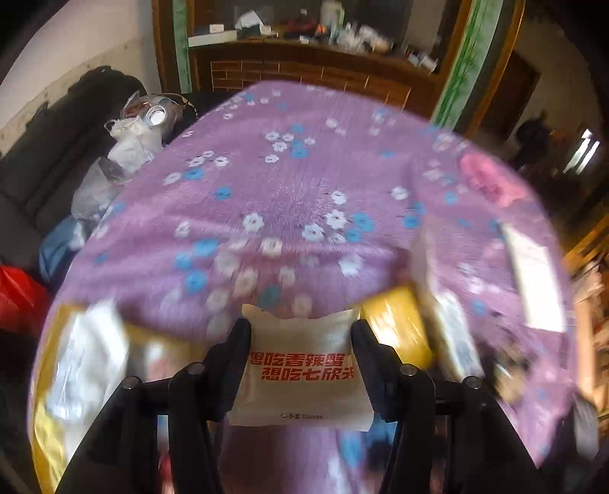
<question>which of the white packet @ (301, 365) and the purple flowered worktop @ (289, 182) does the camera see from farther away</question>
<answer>The purple flowered worktop.</answer>
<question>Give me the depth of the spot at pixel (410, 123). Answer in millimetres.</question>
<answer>405 millimetres.</answer>
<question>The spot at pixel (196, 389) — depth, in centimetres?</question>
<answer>6.7 centimetres.</answer>
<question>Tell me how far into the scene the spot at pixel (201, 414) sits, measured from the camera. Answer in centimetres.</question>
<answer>5.8 centimetres.</answer>
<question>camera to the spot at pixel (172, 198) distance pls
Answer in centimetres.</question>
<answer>23.5 centimetres.</answer>
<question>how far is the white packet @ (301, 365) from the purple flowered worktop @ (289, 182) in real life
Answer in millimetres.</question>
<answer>215 millimetres.</answer>
